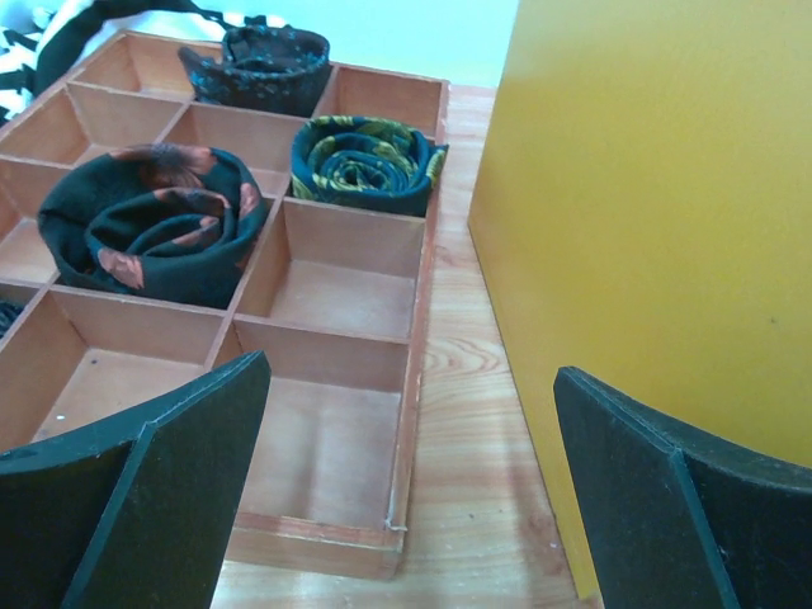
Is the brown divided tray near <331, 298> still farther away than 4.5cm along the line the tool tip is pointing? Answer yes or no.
Yes
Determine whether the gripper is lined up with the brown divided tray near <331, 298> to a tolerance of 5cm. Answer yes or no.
No
